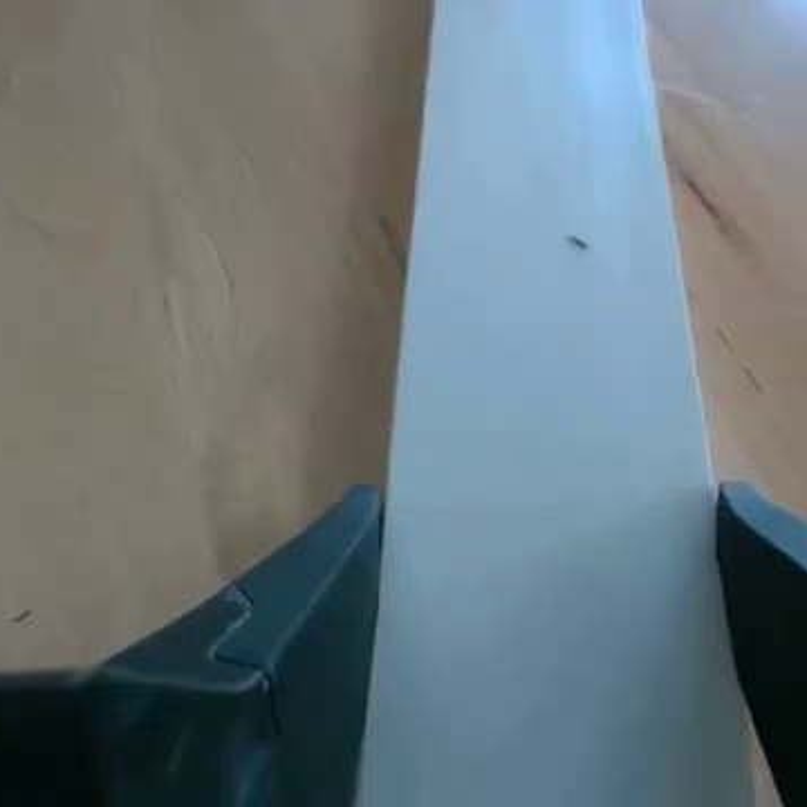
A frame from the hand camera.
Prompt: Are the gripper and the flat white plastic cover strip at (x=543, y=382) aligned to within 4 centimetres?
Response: Yes.

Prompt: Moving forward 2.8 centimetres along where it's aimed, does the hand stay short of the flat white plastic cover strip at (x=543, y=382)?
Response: No.

